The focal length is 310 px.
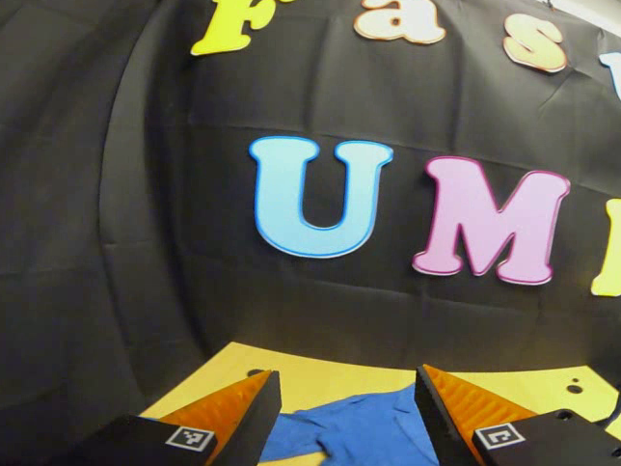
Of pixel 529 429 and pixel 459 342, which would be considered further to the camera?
pixel 459 342

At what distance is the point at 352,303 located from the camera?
73.7 cm

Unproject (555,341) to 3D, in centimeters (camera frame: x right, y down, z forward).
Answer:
(66.4, 33.8, 59.7)

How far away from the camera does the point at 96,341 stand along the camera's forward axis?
70.4 centimetres

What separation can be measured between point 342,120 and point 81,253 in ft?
2.599

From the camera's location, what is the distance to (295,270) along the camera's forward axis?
2.462 feet

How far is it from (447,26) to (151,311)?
4.069 ft

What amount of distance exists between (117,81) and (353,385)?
1151mm

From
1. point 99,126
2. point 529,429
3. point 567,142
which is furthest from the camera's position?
point 99,126

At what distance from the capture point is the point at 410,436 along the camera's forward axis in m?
0.434

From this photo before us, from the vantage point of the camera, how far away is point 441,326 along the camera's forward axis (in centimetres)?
68.2

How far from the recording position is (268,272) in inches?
30.19

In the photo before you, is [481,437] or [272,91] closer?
[481,437]

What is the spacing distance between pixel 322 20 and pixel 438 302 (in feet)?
2.863

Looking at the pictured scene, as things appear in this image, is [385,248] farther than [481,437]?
Yes

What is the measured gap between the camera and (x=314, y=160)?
696 mm

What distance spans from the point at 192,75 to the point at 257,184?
1.397 ft

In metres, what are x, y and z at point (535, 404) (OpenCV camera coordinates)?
(0.524, 0.470, 0.476)

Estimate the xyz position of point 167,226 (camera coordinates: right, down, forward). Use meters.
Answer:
(-0.407, -0.023, 0.808)

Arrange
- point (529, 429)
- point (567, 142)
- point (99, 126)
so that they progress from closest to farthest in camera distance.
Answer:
point (529, 429) < point (567, 142) < point (99, 126)

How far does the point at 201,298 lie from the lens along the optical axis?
0.831m

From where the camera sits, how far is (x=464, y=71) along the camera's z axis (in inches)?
22.95

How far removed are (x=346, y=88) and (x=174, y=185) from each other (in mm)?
530
